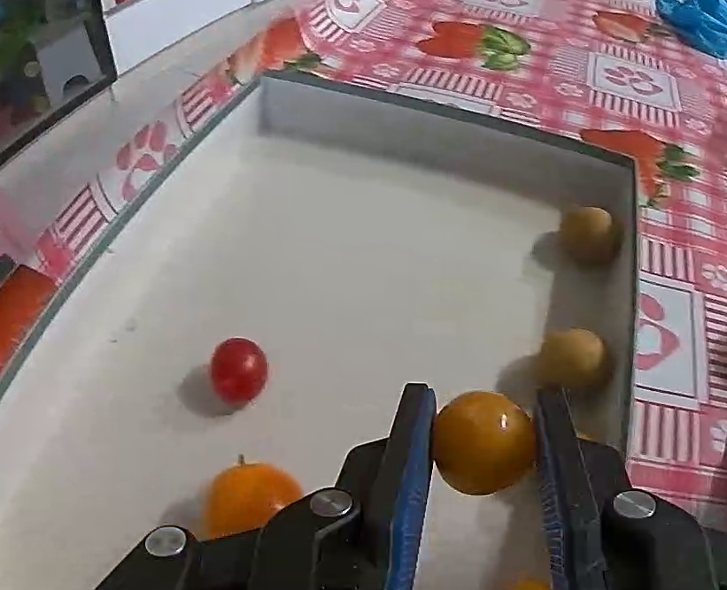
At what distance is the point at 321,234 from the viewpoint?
0.258 m

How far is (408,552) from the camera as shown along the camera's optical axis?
0.080 m

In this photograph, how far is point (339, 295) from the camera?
23.5 centimetres

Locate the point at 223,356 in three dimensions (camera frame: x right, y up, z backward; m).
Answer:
(-0.051, -0.022, -0.191)

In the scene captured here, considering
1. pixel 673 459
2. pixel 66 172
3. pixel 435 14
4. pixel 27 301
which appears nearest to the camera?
pixel 673 459

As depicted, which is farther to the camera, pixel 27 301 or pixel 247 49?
pixel 247 49

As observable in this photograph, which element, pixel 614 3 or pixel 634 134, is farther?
pixel 614 3

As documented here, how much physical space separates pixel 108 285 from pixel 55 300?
0.031 m

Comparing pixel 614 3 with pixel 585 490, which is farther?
pixel 614 3

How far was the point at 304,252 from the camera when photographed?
25.1 centimetres

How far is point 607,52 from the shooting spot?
0.392 m

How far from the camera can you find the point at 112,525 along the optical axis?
0.171m

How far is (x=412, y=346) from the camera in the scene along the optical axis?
21.7 cm

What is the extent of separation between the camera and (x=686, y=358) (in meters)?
0.208

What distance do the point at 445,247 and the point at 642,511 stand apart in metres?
0.188

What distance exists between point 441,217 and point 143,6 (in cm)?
145.3

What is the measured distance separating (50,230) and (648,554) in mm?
243

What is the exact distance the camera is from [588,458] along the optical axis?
0.298 ft

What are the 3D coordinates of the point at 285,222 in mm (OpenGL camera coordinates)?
(-39, 35, -264)

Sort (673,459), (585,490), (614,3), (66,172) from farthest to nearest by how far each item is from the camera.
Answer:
(66,172)
(614,3)
(673,459)
(585,490)

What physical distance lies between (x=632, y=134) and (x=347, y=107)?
186mm

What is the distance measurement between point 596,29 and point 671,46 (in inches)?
3.02

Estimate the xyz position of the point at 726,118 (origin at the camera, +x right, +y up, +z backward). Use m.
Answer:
(0.272, 0.136, -0.333)
